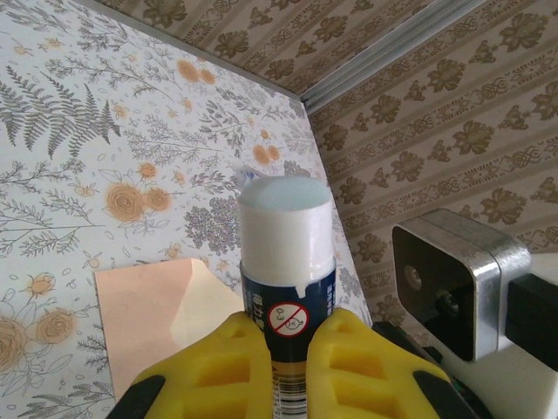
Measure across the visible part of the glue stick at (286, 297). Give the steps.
Actual span ≈ 2.3 cm
Opposite edges: (244, 299), (334, 295)
Span in pixels = √((334 − 244)² + (299 − 295)²) = 90 px
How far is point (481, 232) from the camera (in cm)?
11.0
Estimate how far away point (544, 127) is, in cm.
58.1
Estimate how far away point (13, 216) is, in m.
0.297
